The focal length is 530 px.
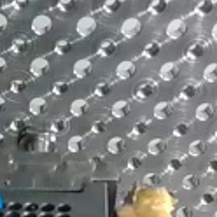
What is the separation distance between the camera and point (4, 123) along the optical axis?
25.3 cm

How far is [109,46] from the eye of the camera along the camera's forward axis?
0.801ft

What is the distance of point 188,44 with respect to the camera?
0.248 meters

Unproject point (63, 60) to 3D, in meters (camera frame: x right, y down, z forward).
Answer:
(-0.020, -0.022, 0.243)

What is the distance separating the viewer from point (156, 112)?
262mm

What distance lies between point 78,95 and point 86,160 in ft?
0.119

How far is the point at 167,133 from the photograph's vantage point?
10.47 inches

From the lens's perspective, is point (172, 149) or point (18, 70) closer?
point (18, 70)

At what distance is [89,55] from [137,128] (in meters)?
0.046

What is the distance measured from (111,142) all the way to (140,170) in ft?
0.072

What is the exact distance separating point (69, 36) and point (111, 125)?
0.164 ft

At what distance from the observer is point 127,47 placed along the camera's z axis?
24.5 centimetres

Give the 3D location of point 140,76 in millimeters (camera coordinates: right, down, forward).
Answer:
(15, -15, 251)

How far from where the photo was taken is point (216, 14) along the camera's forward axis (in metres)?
0.244

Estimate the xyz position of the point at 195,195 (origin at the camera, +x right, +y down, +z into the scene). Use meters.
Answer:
(0.045, 0.045, 0.283)

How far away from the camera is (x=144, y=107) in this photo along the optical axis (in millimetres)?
258

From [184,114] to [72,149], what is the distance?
5.7 centimetres

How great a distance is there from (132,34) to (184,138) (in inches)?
2.41

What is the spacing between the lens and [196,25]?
24.5 centimetres
